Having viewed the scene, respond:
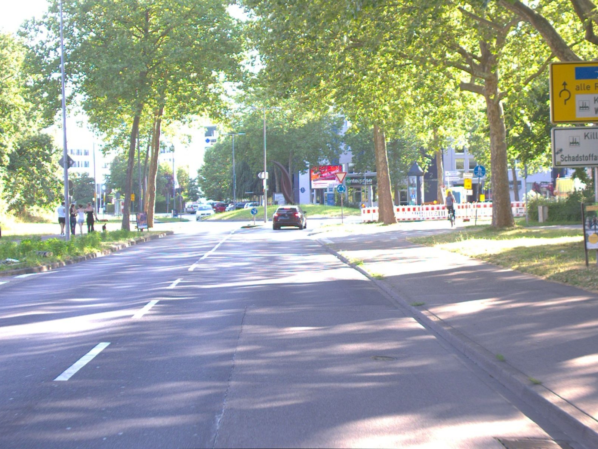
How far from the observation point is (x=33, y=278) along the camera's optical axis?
27001 millimetres

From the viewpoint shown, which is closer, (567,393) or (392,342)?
(567,393)

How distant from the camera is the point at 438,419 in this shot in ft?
30.4

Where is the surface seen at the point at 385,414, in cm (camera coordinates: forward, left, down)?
(942, -64, 138)

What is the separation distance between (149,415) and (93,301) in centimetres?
1127

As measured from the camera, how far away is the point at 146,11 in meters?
62.7

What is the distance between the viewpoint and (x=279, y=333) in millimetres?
14911

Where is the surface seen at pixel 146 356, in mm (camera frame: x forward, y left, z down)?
(12602, 1502, 1289)

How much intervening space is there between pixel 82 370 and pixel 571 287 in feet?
39.0

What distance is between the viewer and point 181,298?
20384 mm

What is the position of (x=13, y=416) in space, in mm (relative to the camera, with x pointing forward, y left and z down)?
(8780, 1964, 1308)

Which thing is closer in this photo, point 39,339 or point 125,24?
point 39,339

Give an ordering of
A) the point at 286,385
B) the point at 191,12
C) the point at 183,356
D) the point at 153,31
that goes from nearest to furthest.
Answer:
the point at 286,385 → the point at 183,356 → the point at 191,12 → the point at 153,31

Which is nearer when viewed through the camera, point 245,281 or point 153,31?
point 245,281

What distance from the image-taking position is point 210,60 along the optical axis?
201ft

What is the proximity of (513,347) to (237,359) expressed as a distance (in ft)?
9.26

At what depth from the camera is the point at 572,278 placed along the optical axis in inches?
883

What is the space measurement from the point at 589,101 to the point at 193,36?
39803 mm

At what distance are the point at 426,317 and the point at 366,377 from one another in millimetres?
6290

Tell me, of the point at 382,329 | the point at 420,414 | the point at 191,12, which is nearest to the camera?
the point at 420,414

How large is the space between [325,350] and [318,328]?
103 inches

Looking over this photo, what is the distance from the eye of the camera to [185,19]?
201 ft

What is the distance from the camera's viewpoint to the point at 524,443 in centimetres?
828
